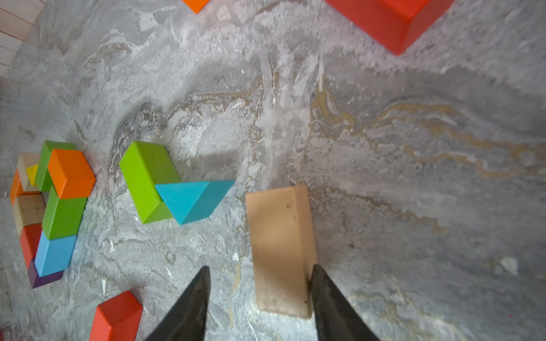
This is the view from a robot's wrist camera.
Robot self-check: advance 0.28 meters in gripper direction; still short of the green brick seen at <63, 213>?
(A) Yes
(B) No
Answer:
B
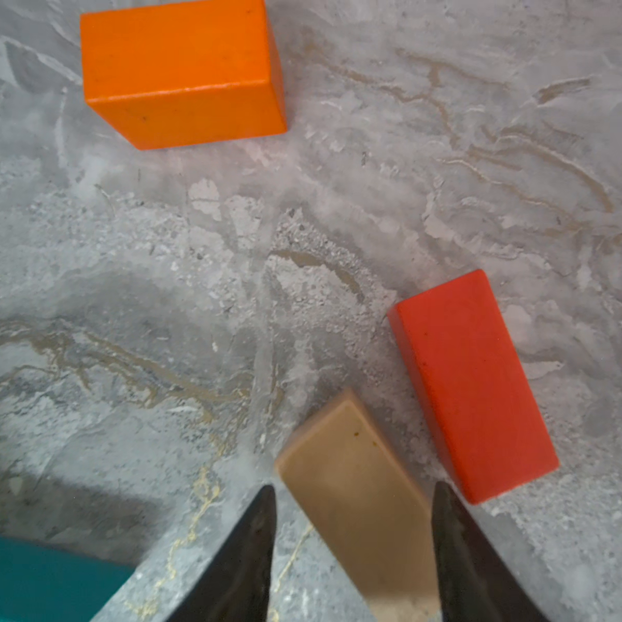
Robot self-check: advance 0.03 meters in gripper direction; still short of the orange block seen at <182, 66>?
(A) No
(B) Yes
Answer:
B
